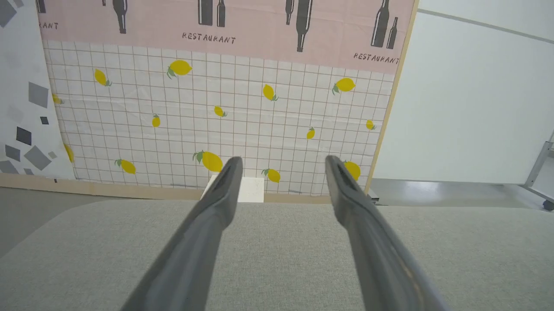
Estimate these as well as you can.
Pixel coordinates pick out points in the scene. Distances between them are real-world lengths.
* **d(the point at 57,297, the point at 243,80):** 0.682 meters
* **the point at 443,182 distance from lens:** 1.192 meters
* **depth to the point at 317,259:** 0.268 meters
